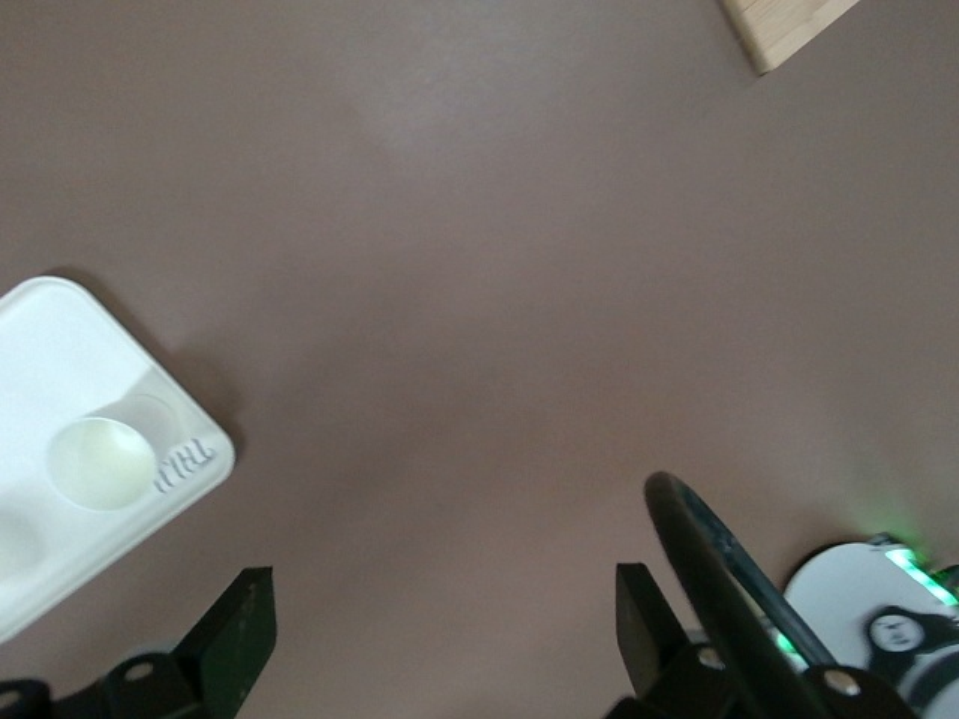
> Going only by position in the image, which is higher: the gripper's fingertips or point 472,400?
point 472,400
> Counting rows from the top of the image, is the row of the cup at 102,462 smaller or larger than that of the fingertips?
smaller
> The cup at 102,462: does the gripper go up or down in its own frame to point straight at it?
down
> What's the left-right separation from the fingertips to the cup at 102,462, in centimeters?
left 27.5 centimeters
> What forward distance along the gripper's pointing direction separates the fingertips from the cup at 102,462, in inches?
about 10.7 inches
